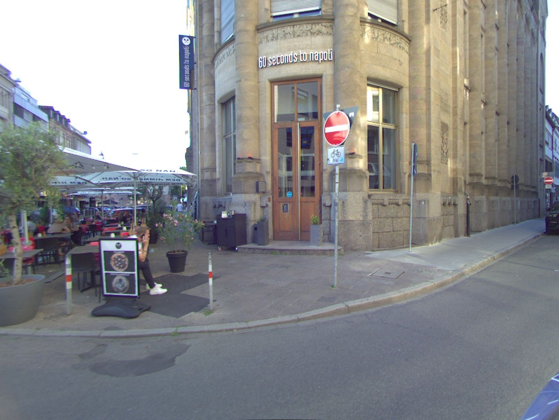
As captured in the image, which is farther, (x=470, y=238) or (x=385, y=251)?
(x=470, y=238)

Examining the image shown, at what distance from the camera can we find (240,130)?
11340 mm

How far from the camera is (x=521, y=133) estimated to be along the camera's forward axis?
89.8ft

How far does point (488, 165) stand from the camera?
20.1m

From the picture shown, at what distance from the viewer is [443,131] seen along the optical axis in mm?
13068

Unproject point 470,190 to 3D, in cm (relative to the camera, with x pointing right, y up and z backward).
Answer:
(977, 96, -1767)

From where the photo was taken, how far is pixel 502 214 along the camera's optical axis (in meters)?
20.0

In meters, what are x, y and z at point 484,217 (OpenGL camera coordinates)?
(10.26, -0.35, -17.30)

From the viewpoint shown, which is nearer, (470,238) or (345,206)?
(345,206)

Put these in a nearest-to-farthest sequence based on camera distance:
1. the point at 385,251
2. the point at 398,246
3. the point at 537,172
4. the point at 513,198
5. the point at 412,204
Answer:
the point at 385,251 < the point at 398,246 < the point at 412,204 < the point at 513,198 < the point at 537,172

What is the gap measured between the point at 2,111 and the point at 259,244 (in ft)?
165

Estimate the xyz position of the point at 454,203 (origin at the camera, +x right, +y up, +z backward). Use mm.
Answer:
(7260, 263, -14283)

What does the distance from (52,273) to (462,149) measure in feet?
49.4

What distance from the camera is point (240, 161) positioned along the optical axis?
1135cm

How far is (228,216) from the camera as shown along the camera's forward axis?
36.3 feet

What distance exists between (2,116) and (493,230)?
180 feet

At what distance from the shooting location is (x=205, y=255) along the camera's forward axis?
32.3ft

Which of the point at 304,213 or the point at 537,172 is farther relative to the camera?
the point at 537,172

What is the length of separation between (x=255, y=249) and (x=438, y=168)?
24.3ft

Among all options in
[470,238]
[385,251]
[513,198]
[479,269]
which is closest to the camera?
[479,269]

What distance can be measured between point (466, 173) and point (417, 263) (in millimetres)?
11663

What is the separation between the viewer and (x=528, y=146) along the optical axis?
98.0 ft

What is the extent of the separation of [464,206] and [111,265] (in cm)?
1429
